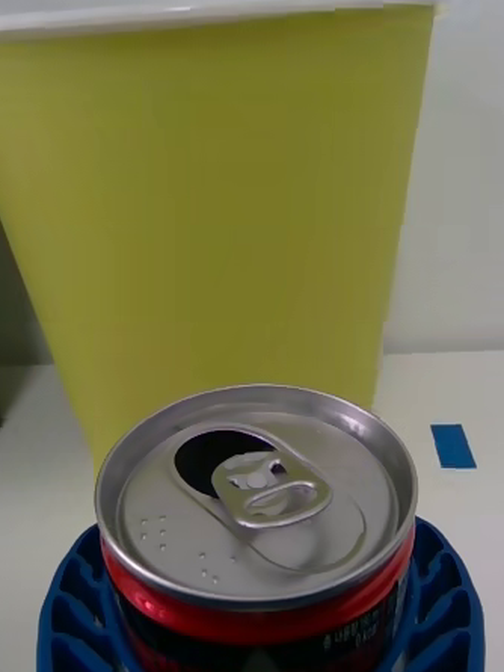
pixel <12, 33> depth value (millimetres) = 167
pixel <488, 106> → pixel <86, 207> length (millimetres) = 257
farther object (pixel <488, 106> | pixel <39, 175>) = pixel <488, 106>
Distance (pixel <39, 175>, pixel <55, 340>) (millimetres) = 85
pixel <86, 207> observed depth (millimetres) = 197
